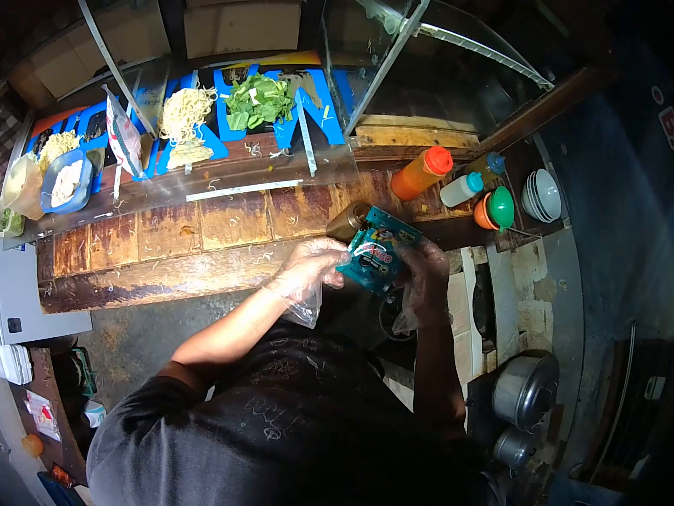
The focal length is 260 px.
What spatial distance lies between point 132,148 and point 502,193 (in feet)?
2.808

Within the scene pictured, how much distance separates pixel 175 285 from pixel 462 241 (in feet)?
2.460

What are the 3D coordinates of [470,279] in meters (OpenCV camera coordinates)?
(0.580, 0.114, 1.022)

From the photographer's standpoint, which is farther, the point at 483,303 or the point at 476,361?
the point at 483,303

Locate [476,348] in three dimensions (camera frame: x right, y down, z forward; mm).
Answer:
(627, 416, 977)

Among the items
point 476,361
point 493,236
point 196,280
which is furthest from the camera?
point 476,361

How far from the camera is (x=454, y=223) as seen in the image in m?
0.677

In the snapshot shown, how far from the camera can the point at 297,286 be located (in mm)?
377

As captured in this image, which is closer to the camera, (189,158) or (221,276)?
(189,158)

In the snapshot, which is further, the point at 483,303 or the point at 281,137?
the point at 483,303

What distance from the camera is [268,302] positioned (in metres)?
0.365

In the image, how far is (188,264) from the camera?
1.569 feet

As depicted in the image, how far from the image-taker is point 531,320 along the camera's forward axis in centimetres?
100.3

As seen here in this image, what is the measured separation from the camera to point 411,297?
0.370 m

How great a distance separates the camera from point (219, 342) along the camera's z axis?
1.099 feet

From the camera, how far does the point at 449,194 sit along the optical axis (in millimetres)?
638

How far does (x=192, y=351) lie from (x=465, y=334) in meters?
1.018

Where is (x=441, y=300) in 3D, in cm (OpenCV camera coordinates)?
(15.3, 6.8, 35.1)

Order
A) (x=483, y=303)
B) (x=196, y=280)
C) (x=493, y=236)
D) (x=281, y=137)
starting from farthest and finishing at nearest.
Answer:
(x=483, y=303) > (x=493, y=236) > (x=196, y=280) > (x=281, y=137)

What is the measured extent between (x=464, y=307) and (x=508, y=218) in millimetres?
501

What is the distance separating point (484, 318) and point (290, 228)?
1.311 m

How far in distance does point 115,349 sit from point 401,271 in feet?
5.316

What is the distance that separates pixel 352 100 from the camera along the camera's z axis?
484 mm
